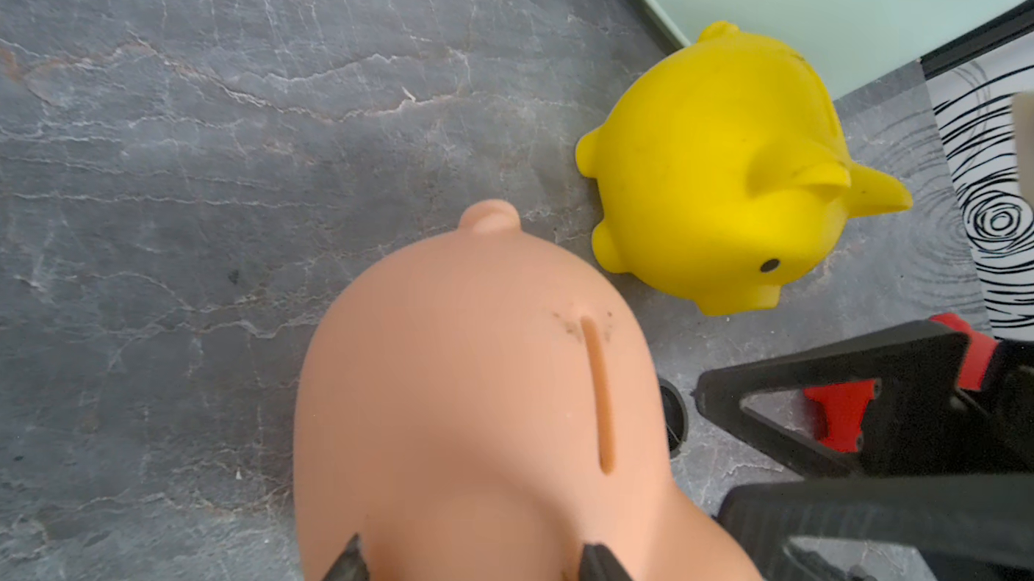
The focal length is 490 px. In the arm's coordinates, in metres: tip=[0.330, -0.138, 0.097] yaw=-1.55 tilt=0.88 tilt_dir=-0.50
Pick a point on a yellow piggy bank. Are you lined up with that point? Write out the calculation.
Yellow piggy bank: pixel (724, 181)
Going straight down, the gripper lands at: (471, 562)
Offset right in the picture ≈ 0.122 m
Offset up in the picture ≈ 0.111 m
Picture right, in the arm's axes = (cos(yaw), sin(yaw)) = (cos(-1.55), sin(-1.55)) = (0.021, -1.000)
Picture up, in the arm's axes = (-sin(yaw), cos(yaw)) = (1.000, 0.021)
Move = offset right × picture right + offset up × picture up = 0.122 × (0.021, -1.000) + 0.111 × (1.000, 0.021) = (0.114, -0.120) m
Goal = tip + move = (0.330, -0.138) + (0.114, -0.120) = (0.444, -0.258) m
Length of the move = √(0.114² + (-0.120)²) = 0.166 m
Lined up (within 0.02 m)? 0.166 ≥ 0.02, so no
